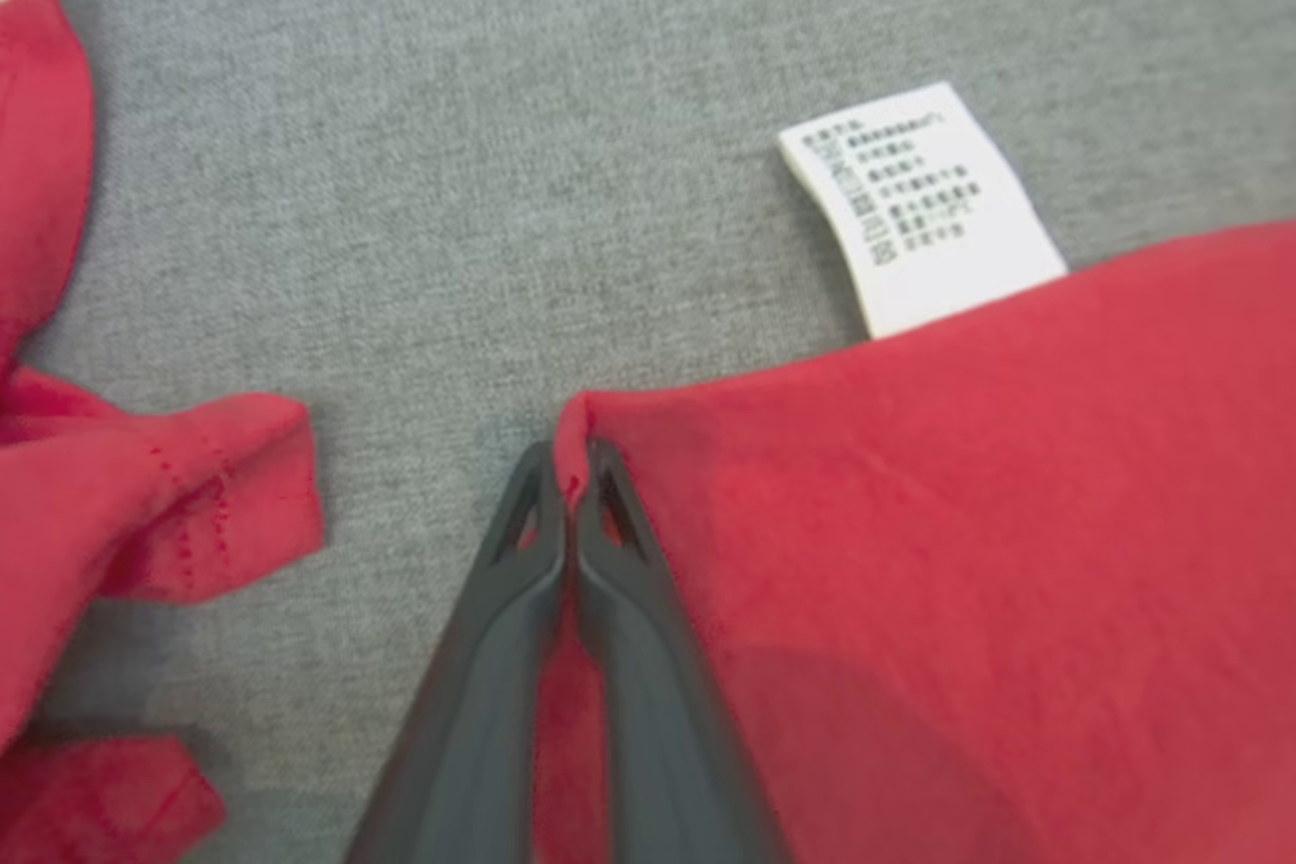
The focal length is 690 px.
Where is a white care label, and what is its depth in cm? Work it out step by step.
Pixel: (906, 174)
Endpoints: (870, 102), (971, 305)
Size in the image = √((971 − 870)² + (305 − 102)²) = 227 px
Physical size ≈ 3.2 cm
Depth = focal length × physical size / size in the image = 690 × 3.2 / 227 = 9.7 cm
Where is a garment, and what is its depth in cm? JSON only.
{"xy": [1048, 527], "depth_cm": 8.8}
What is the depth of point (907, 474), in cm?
9.1
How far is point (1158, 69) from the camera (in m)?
0.09
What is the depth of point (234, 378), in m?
0.10
